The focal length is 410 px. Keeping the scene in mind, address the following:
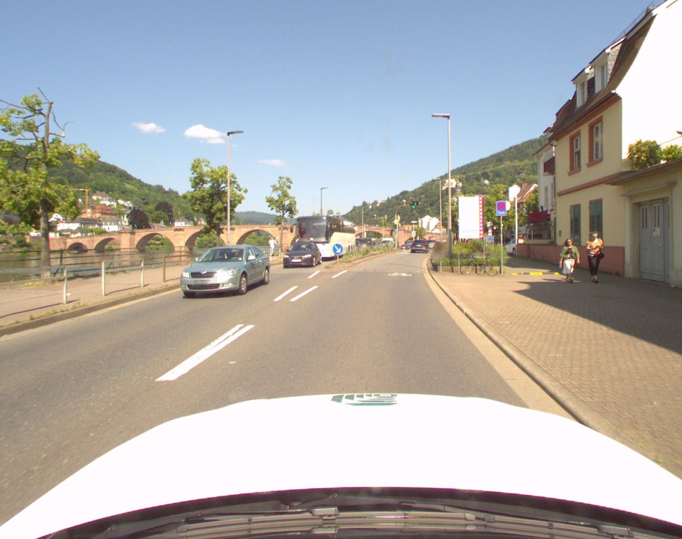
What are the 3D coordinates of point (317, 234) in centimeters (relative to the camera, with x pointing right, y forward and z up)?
(-176, 3234, 278)

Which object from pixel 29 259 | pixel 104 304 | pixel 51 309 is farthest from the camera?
pixel 29 259

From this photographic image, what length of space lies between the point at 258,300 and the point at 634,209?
1367 cm

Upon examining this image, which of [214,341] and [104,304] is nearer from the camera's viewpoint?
[214,341]

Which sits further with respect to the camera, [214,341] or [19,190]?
[19,190]

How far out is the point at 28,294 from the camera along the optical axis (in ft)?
37.9

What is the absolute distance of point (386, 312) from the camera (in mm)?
8653

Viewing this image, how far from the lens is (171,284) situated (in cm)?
1419

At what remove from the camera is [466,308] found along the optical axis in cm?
842

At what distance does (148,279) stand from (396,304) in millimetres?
10553

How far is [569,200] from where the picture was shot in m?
20.3

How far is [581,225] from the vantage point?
18933mm

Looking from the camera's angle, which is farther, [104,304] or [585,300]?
[104,304]

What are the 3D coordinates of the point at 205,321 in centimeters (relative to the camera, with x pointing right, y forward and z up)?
(-258, 802, -97)

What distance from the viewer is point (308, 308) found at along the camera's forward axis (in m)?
9.10

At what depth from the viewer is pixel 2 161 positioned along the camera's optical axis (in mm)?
13383

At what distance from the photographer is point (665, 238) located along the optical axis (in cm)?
1273

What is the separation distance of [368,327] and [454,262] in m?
12.0

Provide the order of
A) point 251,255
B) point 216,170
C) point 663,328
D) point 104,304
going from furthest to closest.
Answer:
point 216,170 > point 251,255 > point 104,304 > point 663,328

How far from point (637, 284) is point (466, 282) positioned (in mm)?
5329

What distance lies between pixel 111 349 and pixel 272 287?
7077 mm

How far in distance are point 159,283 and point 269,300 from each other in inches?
239

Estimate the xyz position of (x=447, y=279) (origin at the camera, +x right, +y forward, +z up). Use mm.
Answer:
(3858, 14497, -322)
